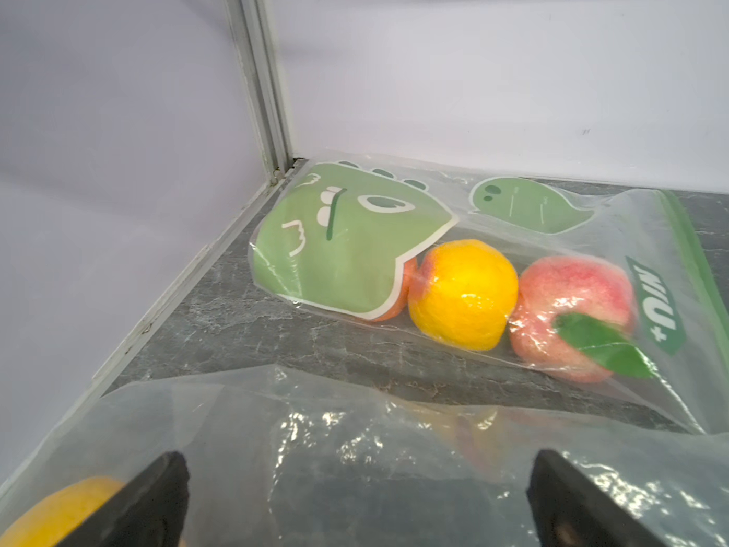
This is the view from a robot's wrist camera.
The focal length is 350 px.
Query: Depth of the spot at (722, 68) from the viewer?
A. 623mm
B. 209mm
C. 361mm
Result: C. 361mm
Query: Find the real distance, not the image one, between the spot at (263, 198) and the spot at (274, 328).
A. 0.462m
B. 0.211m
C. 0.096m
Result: B. 0.211m
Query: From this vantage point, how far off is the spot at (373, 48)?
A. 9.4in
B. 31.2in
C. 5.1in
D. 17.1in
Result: D. 17.1in
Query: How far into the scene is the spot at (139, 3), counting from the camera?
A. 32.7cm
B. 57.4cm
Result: A. 32.7cm
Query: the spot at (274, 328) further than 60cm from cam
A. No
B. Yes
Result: A. No
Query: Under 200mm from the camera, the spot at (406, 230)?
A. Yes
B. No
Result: B. No
